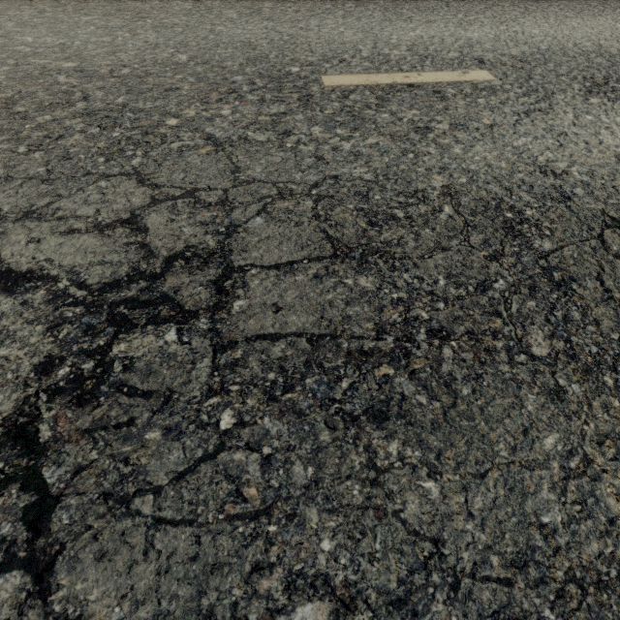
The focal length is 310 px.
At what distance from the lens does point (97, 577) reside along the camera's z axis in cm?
94

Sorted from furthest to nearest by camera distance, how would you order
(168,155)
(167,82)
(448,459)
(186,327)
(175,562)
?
1. (167,82)
2. (168,155)
3. (186,327)
4. (448,459)
5. (175,562)

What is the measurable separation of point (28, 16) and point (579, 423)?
5347mm

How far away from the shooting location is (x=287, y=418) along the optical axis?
1195mm

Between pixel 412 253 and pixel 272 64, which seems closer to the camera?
pixel 412 253

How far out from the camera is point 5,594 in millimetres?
917

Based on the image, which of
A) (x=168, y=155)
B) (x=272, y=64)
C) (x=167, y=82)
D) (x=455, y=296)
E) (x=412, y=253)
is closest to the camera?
(x=455, y=296)

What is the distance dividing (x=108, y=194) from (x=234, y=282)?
3.15ft

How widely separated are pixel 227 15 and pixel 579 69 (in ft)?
11.5

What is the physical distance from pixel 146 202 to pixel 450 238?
168 centimetres

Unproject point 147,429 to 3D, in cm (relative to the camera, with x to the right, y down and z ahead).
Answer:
(-60, 44, 115)

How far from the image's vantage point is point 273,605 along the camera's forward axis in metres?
0.94

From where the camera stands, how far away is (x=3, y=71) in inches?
94.0

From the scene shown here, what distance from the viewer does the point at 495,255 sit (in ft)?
5.41

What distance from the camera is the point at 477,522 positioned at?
3.49ft

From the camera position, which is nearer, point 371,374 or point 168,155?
point 371,374

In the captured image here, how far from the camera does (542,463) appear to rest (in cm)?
116

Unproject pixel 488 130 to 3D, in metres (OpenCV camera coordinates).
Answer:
(1.30, -1.30, 2.25)

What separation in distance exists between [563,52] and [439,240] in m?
3.13

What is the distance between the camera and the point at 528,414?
4.10ft

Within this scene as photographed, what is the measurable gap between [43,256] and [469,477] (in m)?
2.10

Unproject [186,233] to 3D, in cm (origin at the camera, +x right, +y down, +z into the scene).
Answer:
(-64, -40, 162)

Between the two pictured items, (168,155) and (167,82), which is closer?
(168,155)
